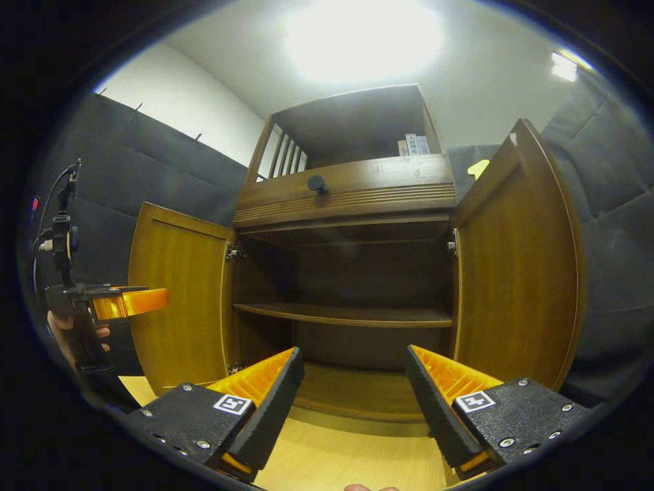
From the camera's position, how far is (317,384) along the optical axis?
535mm

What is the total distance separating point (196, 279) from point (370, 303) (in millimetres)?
539

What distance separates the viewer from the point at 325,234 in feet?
1.809

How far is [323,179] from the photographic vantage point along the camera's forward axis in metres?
0.462

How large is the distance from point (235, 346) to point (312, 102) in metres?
0.986

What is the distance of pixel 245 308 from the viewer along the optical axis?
1.746 ft

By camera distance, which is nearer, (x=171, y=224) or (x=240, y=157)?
(x=171, y=224)

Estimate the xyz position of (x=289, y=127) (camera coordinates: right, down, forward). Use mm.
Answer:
(-186, -595, 843)

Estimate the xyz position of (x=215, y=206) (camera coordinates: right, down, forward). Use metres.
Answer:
(-0.735, -0.285, 1.283)

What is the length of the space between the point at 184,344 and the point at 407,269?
0.702 metres

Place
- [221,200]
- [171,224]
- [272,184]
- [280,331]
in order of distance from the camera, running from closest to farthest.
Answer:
[171,224], [272,184], [280,331], [221,200]

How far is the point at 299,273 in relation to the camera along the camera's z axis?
0.826 m

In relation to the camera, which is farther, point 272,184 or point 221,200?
point 221,200

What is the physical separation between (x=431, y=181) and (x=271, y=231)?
1.301 ft

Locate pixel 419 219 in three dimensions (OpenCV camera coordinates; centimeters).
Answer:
(17.8, -5.7, 39.2)

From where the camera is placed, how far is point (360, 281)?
0.728m

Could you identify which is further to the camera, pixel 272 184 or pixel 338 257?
pixel 338 257

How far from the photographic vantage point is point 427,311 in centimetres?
47.5

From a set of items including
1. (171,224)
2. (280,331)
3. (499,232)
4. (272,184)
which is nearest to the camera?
(499,232)

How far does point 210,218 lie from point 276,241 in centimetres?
82.9

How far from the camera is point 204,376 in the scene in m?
0.415

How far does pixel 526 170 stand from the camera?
0.388 feet

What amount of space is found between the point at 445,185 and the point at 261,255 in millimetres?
562
